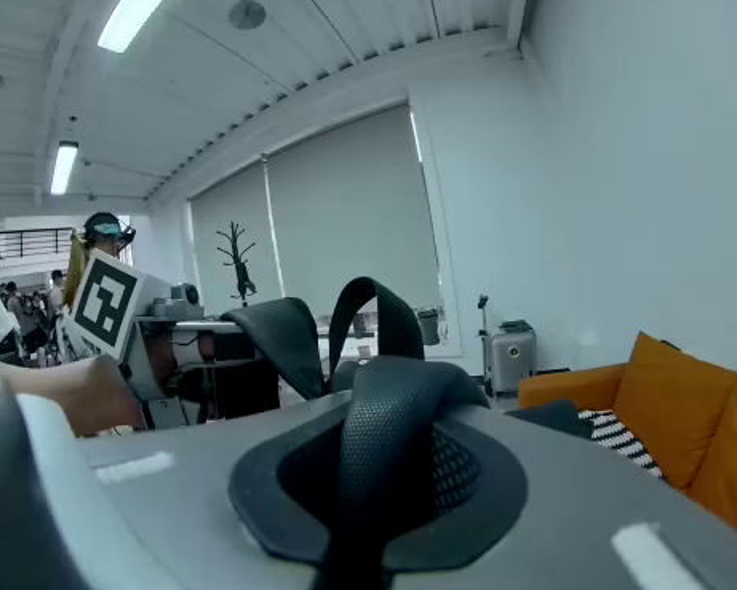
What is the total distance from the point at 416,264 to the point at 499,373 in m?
1.104

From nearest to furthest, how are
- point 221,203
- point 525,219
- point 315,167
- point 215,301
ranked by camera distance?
point 525,219, point 315,167, point 221,203, point 215,301

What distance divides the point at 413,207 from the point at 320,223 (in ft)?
3.181

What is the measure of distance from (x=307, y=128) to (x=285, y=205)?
2.824 feet

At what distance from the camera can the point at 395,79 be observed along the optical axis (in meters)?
1.630

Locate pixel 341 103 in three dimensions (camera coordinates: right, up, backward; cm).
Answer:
(-29.0, 179.8, -189.5)

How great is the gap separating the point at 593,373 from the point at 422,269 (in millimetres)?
1470

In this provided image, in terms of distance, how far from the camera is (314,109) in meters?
1.960

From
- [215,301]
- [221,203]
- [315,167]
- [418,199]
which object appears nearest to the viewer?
[418,199]

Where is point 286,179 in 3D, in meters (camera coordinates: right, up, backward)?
(-0.923, 1.262, -2.467)

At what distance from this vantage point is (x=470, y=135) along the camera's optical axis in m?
1.546

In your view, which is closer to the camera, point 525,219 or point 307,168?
point 525,219

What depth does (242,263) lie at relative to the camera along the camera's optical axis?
2.286 meters

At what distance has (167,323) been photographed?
0.497 ft

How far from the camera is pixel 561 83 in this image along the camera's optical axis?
3.079 feet

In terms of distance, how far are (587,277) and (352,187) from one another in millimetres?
2117

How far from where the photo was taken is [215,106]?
6.192 feet

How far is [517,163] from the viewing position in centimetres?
145.6

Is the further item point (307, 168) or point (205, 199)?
point (205, 199)

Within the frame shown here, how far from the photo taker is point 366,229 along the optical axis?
2189mm

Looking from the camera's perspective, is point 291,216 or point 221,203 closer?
point 291,216

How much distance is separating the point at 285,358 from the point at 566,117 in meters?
2.015

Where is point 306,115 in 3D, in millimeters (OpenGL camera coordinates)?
(-655, 1766, -2032)
